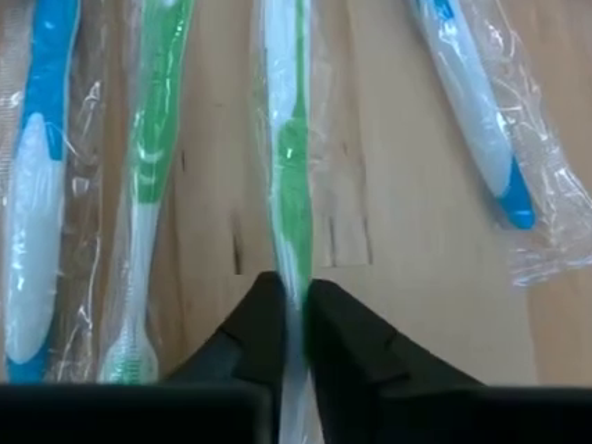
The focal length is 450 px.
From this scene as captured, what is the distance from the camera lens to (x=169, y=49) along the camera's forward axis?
0.393ft

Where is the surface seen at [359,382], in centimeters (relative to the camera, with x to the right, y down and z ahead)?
(0.9, 2.3, 6.7)

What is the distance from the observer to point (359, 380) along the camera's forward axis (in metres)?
0.07

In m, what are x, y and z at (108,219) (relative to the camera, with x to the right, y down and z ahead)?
(-0.049, -0.001, 0.115)

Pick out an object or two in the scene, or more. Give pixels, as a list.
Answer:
- green-and-white toothbrush (289, 144)

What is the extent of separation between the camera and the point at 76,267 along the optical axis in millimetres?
112

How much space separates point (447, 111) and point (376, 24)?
3.2 centimetres

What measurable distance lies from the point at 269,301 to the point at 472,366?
70 mm

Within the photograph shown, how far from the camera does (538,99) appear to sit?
0.453ft

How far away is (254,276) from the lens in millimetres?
120

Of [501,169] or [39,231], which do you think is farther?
[501,169]

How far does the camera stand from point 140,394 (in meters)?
0.03

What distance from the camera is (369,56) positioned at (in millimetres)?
131

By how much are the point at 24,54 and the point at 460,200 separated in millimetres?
127

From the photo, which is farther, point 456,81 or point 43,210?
point 456,81

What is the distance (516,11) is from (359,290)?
3.78 inches

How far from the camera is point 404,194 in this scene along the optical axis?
129 mm
